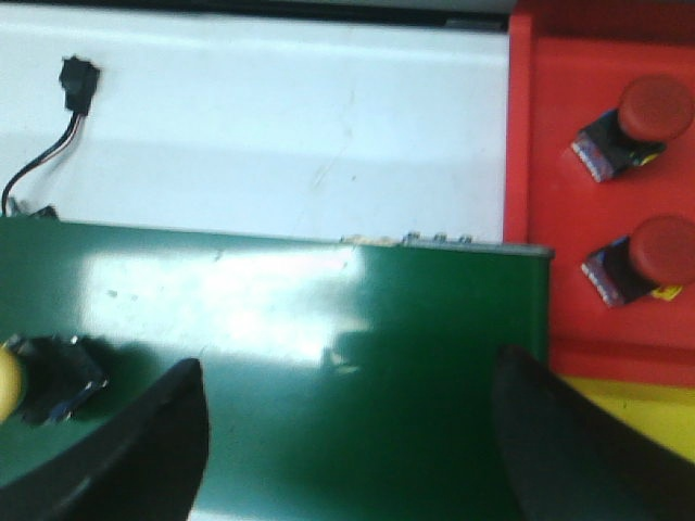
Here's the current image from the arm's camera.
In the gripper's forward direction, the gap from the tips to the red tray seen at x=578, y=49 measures 11.8 inches.
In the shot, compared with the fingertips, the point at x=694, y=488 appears lower.
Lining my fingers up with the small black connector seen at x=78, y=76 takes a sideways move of 7.4 inches left.
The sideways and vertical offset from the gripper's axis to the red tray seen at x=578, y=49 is 6.1 inches right and 2.7 inches up.
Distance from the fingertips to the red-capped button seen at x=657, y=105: 10.1 inches.
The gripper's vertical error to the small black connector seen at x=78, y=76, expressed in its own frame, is 2.0 inches up.
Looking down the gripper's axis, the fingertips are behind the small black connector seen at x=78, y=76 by 11.4 inches.
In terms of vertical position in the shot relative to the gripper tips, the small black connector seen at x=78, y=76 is further up.
